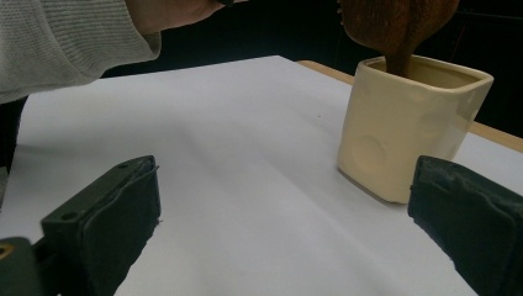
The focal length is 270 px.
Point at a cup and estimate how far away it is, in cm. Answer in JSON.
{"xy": [408, 117], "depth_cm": 18.9}
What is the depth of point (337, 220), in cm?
22.0
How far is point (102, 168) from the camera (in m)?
0.267
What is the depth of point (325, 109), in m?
0.403
